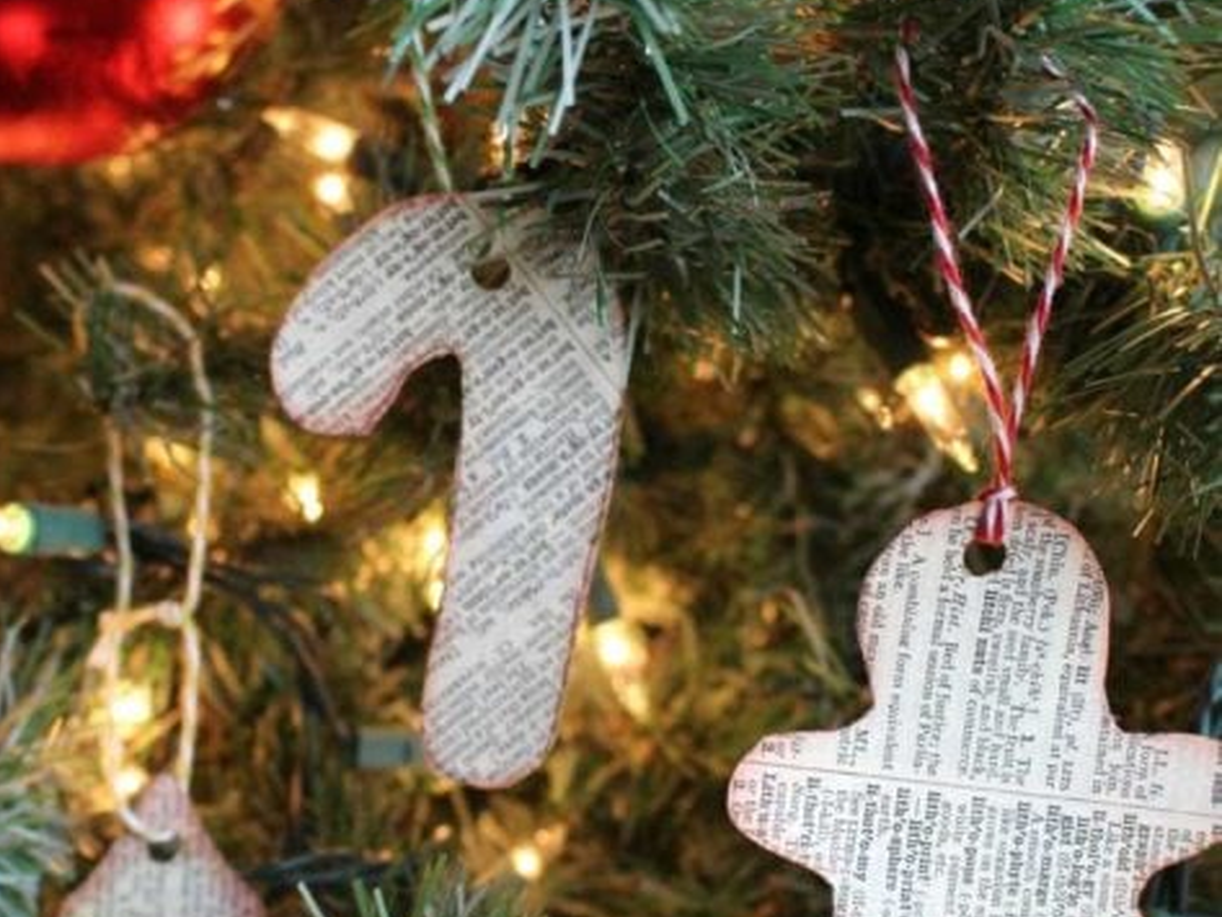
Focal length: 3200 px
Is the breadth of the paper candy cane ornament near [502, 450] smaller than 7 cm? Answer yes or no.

Yes.

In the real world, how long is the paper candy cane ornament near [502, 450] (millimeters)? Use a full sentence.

The true length of the paper candy cane ornament near [502, 450], not its pixel size, is 84 mm.

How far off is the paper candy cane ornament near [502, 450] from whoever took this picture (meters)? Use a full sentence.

From where the picture was taken, the paper candy cane ornament near [502, 450] is about 0.468 m away.

